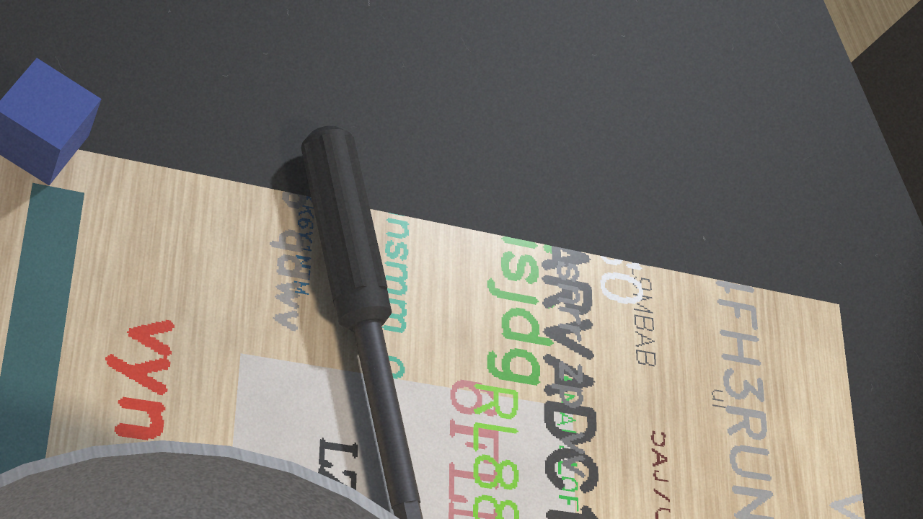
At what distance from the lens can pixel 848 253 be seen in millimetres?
584

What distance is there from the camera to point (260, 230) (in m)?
0.487

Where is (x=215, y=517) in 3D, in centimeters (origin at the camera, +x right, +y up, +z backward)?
(-6.6, -6.9, -39.2)

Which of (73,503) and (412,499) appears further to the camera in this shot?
(412,499)

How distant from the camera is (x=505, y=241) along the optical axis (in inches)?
20.59

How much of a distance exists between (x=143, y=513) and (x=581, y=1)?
295mm

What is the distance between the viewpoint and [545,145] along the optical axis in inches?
21.62

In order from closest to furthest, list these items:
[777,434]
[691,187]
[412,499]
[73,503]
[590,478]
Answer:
[73,503] → [412,499] → [590,478] → [777,434] → [691,187]

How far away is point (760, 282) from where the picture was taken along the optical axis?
0.560 m

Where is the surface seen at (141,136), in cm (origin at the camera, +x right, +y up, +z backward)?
(-10.6, 4.1, -48.5)

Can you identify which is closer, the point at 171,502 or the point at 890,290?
the point at 171,502

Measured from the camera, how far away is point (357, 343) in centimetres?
47.2

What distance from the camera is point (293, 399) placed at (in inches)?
18.31

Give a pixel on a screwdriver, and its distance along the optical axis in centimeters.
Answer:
(360, 295), 47.0 centimeters

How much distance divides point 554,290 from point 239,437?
0.130m

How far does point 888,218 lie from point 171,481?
13.49 inches

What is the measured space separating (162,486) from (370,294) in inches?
4.47

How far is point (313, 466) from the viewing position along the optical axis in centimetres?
45.8
